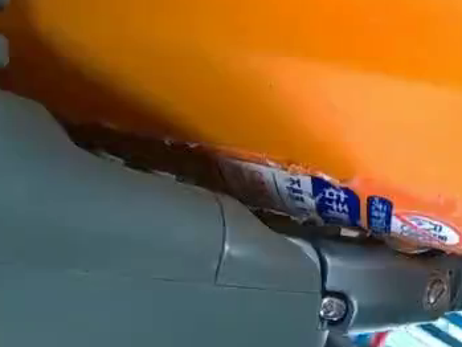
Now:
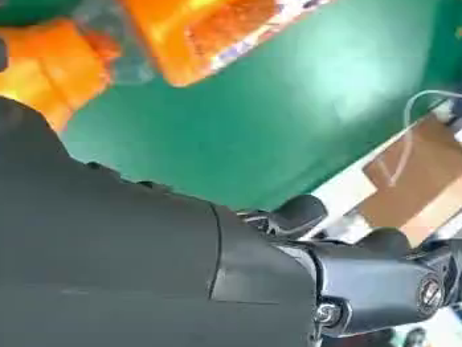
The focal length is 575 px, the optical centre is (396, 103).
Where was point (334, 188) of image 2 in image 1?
hidden
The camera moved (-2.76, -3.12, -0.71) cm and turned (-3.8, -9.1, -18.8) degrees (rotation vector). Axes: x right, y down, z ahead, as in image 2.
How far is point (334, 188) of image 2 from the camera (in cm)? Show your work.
Match in image 1: hidden, so can't triangulate
Depth by eye ≈ 94.5 cm
